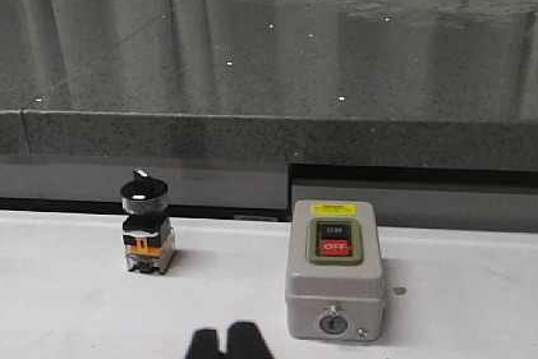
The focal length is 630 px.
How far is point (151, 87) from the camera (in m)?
0.573
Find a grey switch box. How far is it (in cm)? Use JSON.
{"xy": [335, 284], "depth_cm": 37.2}
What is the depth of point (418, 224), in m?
0.522
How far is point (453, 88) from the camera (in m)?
0.536
